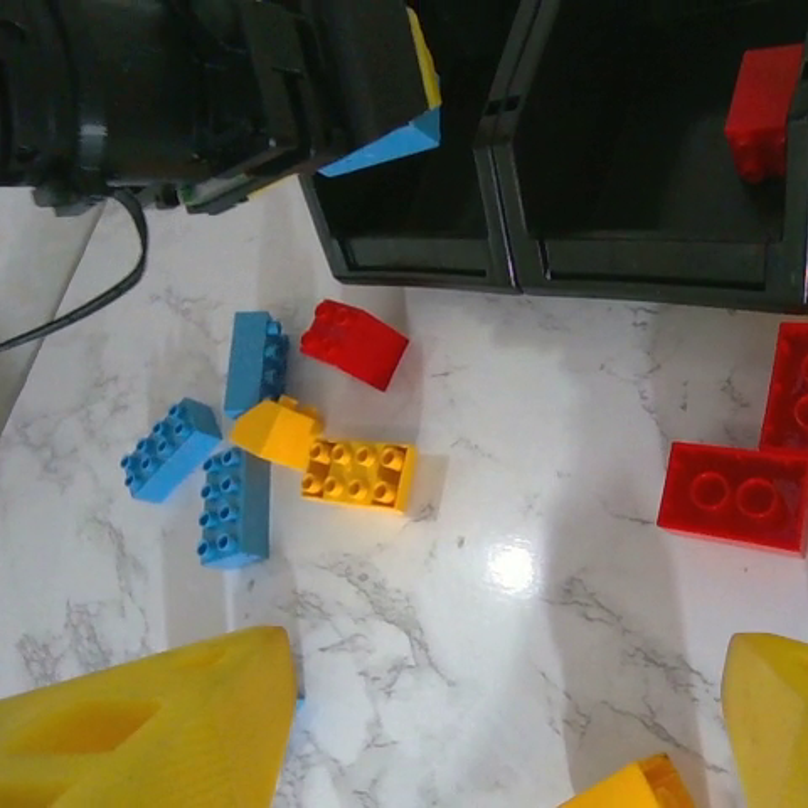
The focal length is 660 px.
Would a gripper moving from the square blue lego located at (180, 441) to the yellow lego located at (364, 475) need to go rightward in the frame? Yes.
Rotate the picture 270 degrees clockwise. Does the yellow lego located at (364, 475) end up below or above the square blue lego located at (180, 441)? Above.
